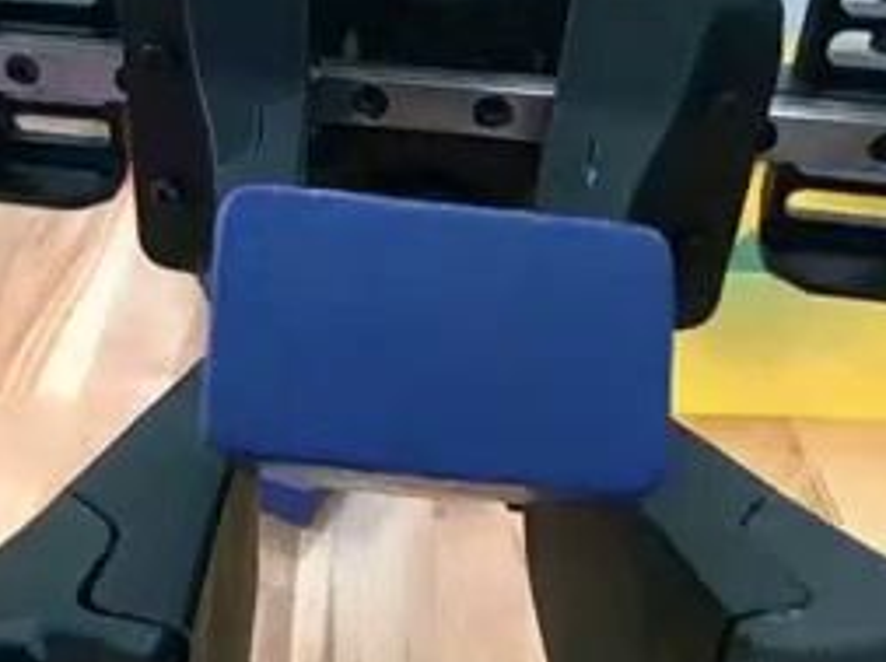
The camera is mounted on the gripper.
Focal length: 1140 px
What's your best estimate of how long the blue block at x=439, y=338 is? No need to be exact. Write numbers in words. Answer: Twenty-nine millimetres.
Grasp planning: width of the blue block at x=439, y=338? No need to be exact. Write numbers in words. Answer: Seventeen millimetres.
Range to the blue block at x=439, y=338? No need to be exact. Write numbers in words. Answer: Sixty-nine millimetres.
